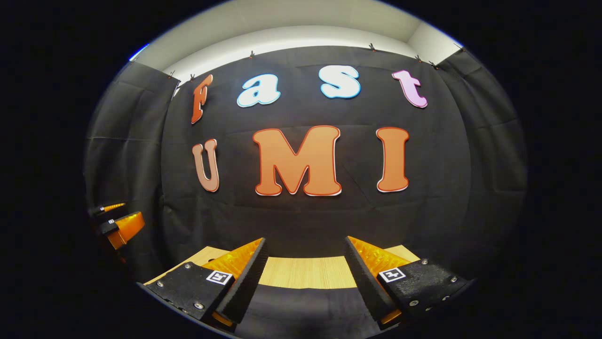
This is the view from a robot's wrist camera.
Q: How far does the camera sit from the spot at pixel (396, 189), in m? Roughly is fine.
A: 0.54 m.
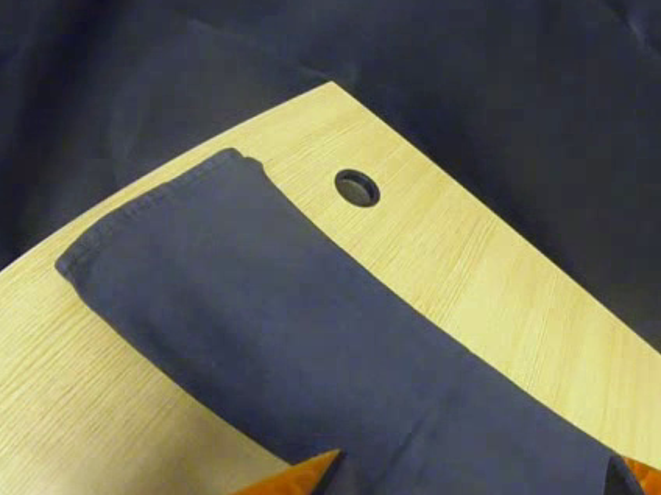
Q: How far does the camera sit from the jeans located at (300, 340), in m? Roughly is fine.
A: 0.39 m.
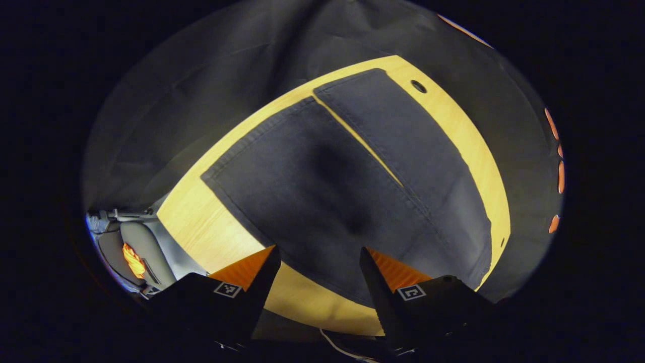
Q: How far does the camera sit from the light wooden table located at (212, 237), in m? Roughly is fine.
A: 0.13 m.
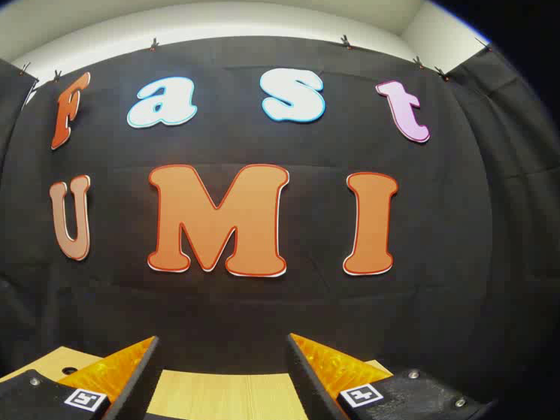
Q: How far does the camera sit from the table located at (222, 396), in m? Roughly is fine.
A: 0.41 m.
